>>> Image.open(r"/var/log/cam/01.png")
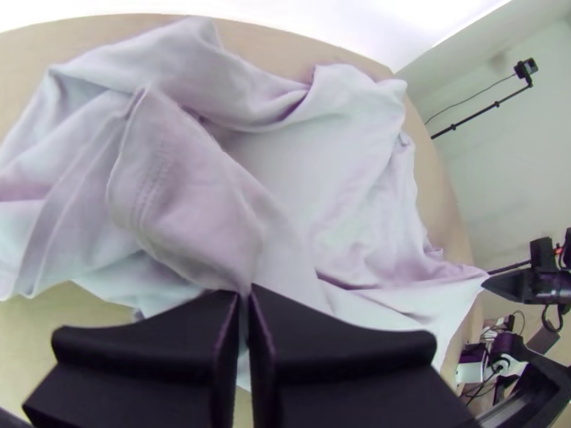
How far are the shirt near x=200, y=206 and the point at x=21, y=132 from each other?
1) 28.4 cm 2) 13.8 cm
2
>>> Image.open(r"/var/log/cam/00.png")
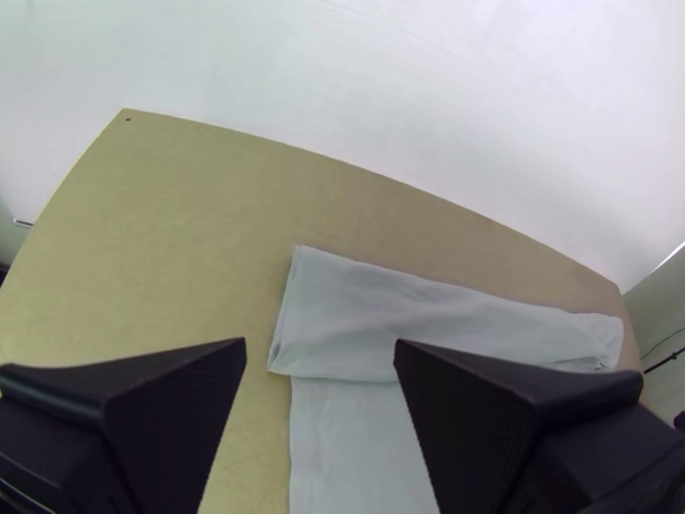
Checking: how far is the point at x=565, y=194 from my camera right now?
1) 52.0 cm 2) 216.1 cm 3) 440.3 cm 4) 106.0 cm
1
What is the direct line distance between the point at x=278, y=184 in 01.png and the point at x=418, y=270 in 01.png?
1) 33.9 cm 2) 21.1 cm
2
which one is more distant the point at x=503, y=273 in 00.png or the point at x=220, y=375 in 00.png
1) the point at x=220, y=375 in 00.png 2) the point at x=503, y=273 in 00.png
2
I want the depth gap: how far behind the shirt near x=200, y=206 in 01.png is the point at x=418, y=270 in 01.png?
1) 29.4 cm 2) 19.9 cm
2
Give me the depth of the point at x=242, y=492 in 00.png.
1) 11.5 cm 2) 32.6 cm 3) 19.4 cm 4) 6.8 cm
3
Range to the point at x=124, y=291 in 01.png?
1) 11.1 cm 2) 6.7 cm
1
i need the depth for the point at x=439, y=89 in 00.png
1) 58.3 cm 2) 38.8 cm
2
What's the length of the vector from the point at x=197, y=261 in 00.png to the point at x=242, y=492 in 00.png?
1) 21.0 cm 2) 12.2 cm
1
